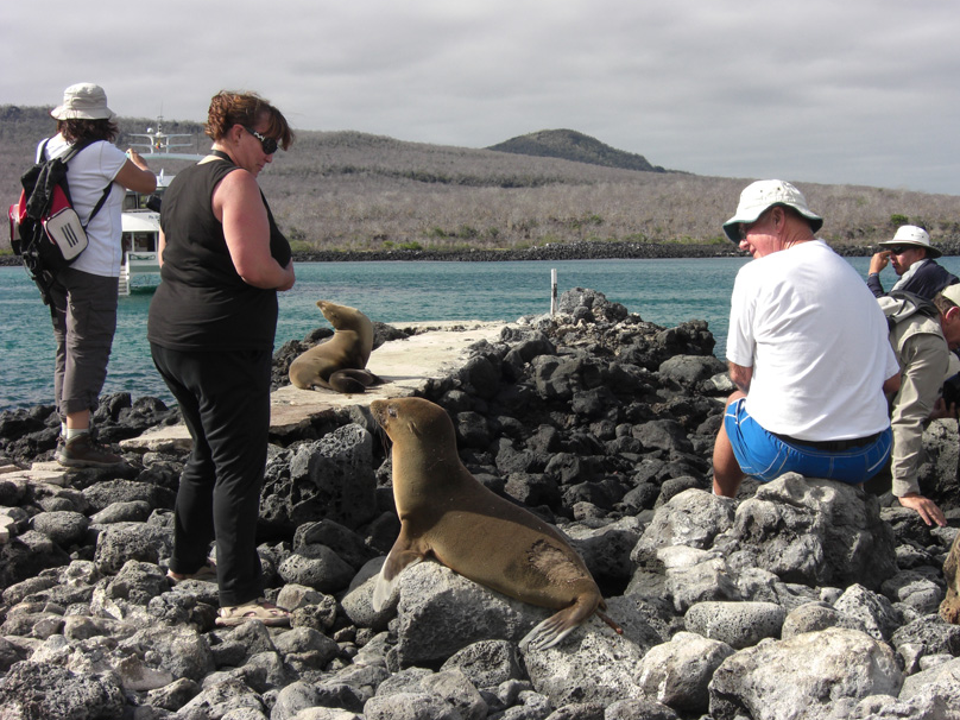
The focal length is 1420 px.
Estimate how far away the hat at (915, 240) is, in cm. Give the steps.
Edge pixels: (878, 243), (941, 255)
Physical size ≈ 30.0 cm
Size in the image = sqrt((941 - 878)^2 + (255 - 243)^2) = 64 px
Distance = focal length * physical size / size in the image = 1420 * 30.0 / 64 = 665.6 cm
